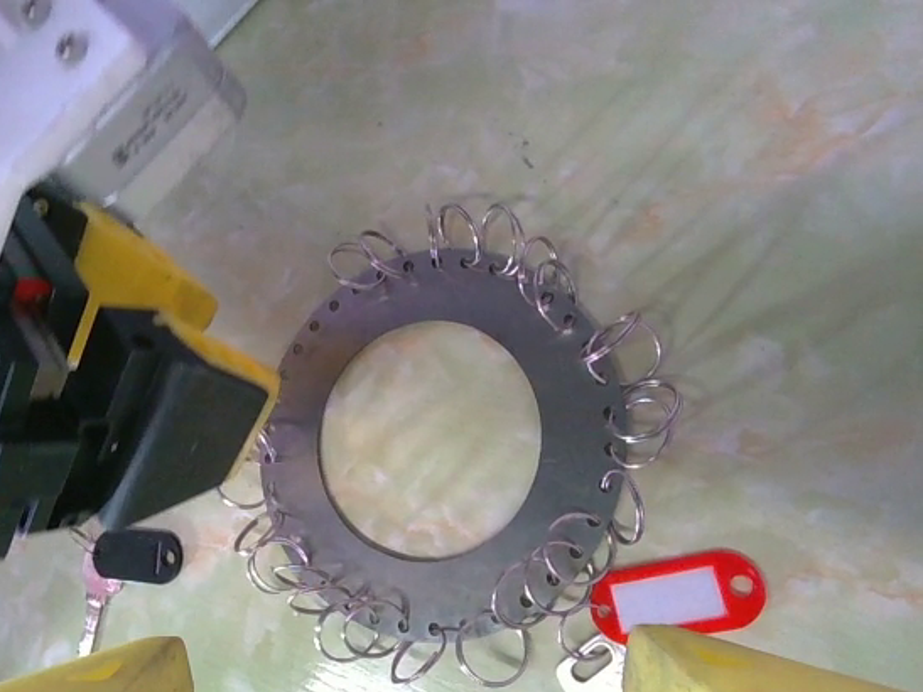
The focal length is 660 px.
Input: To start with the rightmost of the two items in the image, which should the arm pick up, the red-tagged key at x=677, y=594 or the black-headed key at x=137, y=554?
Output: the red-tagged key
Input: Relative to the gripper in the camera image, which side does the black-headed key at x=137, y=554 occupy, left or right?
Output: left
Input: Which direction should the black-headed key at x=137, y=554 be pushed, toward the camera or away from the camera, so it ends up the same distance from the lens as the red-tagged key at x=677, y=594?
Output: toward the camera
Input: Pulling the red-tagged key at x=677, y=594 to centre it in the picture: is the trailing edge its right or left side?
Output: right
